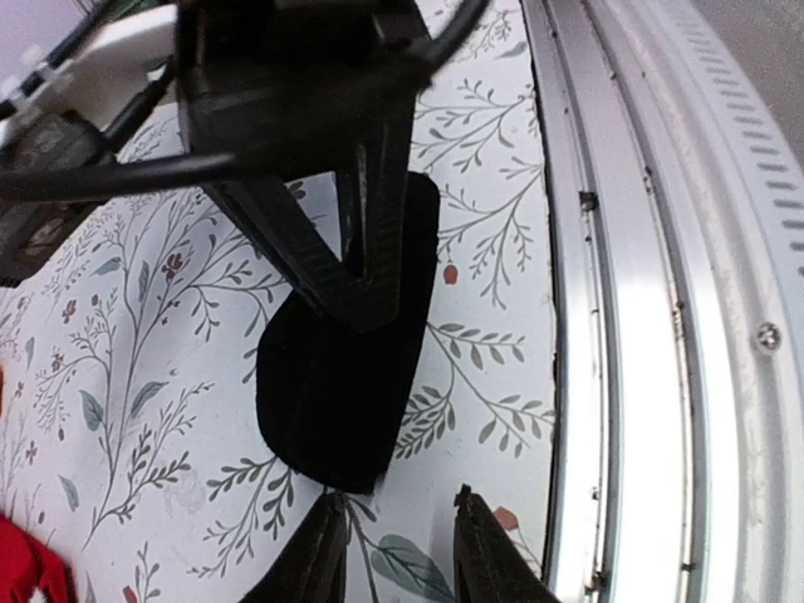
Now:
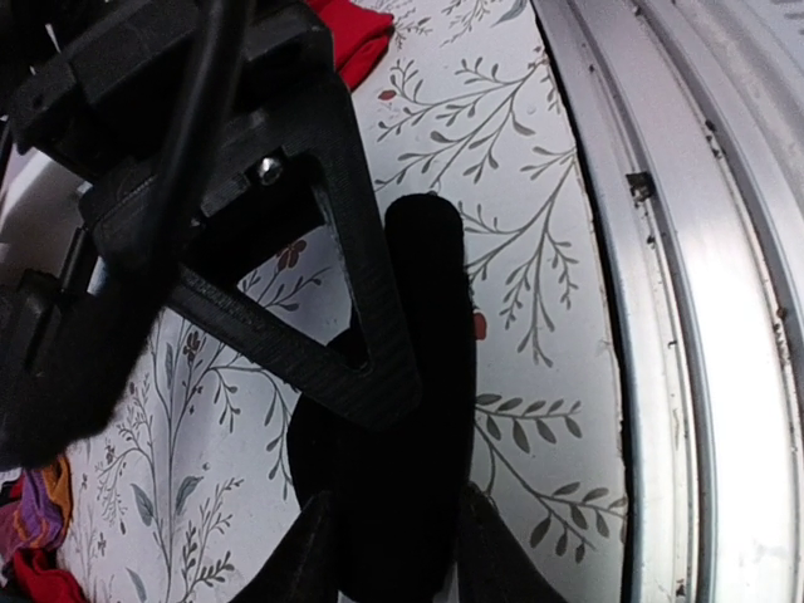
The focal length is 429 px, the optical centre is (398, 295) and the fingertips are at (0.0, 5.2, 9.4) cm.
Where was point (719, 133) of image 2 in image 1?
[653, 176]
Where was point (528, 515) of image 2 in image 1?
[478, 417]
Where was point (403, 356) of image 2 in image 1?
[392, 280]
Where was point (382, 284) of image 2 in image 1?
[394, 224]
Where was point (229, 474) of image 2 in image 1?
[199, 379]
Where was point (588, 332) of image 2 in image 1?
[535, 289]
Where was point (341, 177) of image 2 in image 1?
[392, 140]
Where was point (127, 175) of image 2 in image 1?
[244, 69]
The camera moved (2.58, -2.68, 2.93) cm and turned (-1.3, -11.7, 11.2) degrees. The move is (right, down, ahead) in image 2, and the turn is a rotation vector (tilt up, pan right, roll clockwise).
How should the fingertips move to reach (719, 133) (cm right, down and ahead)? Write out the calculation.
Match in image 1: (653, 176)
Lens distortion: significant, but it mostly cancels in the depth
Without the rotation = (653, 176) rotated by (1.3, 11.7, -11.2) degrees = (756, 81)
Shift in y = 81 - 133 = -52 px
Pixels from centre = 81 - 295 = -214 px
Depth = (focal length * move down - pixels from centre * move ahead) / shift = (429 * (-2.68) - (-214) * 2.93) / (-52) = (-1149.72 - (-627.02)) / (-52) = -522.7 / (-52) = 10.1 cm
Right of the camera: about 10.0 cm
Down from the camera: about -5.0 cm
Offset = (right, down, depth) - fingertips = (10.0, -5.0, 10.1) - (0.0, 5.2, 9.4) = (10.0, -10.2, 0.7) cm
Between the fingers? no
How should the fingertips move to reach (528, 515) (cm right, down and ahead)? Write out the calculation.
Match in image 1: (478, 417)
Lens distortion: too large to triangulate
Depth by eye: about 9.3 cm
Right of the camera: about 3.2 cm
Down from the camera: about 5.4 cm
Offset = (right, down, depth) - fingertips = (3.2, 5.4, 9.3) - (0.0, 5.2, 9.4) = (3.2, 0.2, -0.1) cm
Between the fingers? maybe
